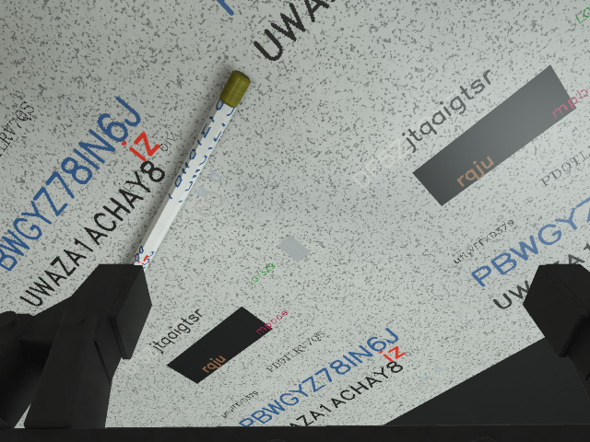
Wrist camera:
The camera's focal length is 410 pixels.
Input: how far do the fingers have to go forward to get to the pencil
Use cm.
Output: 8.1
Input: How far in front of the tool tip does the spot at x=499, y=84 sit along the gripper's pointing direction, ignoring sideways offset, in cm?
Output: 9.0
Input: What is the lateral distance, with direction, from the gripper tips to the pencil, in cm?
Output: 5.7 to the left
Input: Give me the fingertip distance to the spot at x=72, y=98. Use cm.
Output: 14.3
Input: How much distance separates the camera from the spot at x=336, y=301, in cm?
Output: 23.5
Input: How much do the fingers need to go left or right to get in line with the spot at x=499, y=84, in cm?
Output: 7.6 to the right
